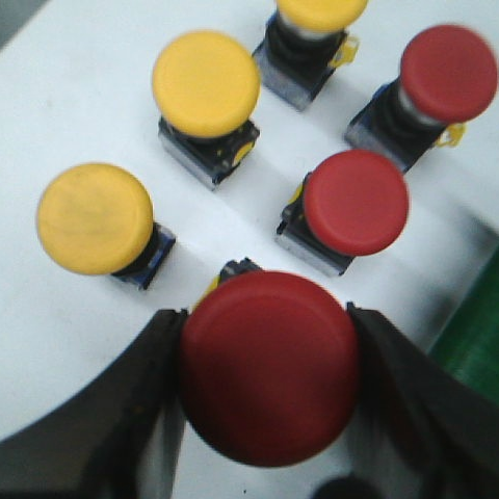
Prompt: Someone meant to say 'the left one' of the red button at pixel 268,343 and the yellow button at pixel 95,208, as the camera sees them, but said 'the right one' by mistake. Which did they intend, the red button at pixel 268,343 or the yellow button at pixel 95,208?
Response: the yellow button

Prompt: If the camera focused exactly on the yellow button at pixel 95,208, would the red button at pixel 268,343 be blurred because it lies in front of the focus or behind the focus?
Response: in front of the focus

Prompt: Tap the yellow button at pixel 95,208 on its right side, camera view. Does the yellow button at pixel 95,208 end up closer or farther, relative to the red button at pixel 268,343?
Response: farther

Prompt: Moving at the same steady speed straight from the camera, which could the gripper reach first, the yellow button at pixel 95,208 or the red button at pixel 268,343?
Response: the red button

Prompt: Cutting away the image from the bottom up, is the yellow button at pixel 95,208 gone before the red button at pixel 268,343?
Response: no

